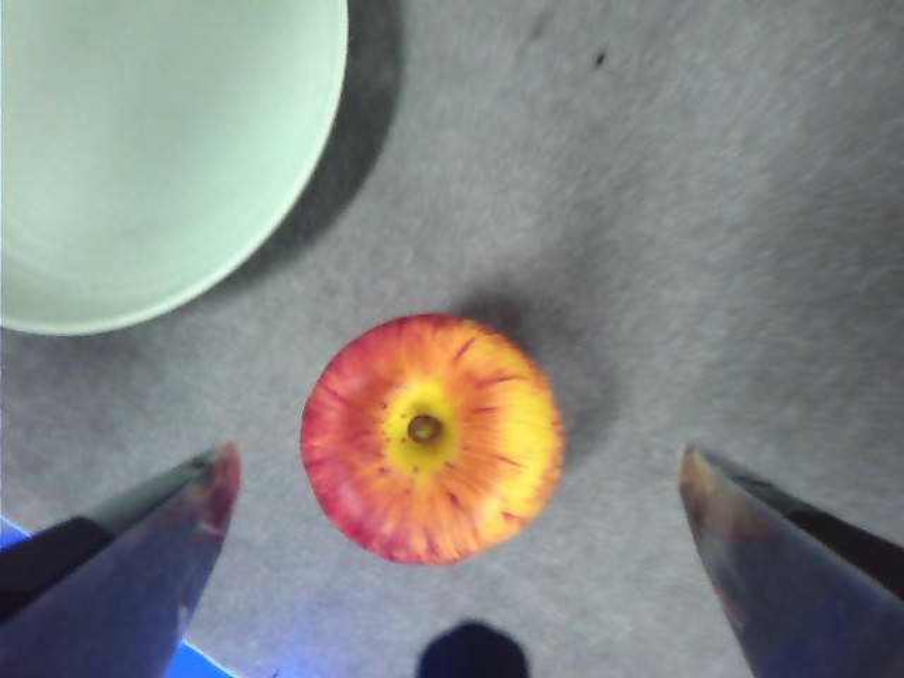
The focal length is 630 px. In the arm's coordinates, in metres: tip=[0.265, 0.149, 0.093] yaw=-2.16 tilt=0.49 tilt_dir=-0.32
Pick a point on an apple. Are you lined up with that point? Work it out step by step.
Apple: pixel (431, 439)
Spot straight below the gripper: (474, 451)
Offset right in the picture ≈ -0.012 m
Offset up in the picture ≈ 0.002 m
Picture right, in the arm's axes = (cos(yaw), sin(yaw)) = (cos(-2.16), sin(-2.16)) = (-0.556, -0.831)
Picture up, in the arm's axes = (-sin(yaw), cos(yaw)) = (0.831, -0.556)
Move = offset right * picture right + offset up * picture up = -0.012 * (-0.556, -0.831) + 0.002 * (0.831, -0.556) = (0.008, 0.009) m
Goal = tip + move = (0.265, 0.149) + (0.008, 0.009) = (0.273, 0.158) m
Distance to move = sqrt(0.008^2 + 0.009^2) = 0.012 m
Lined up (within 0.02 m)? 0.012 < 0.02, so yes
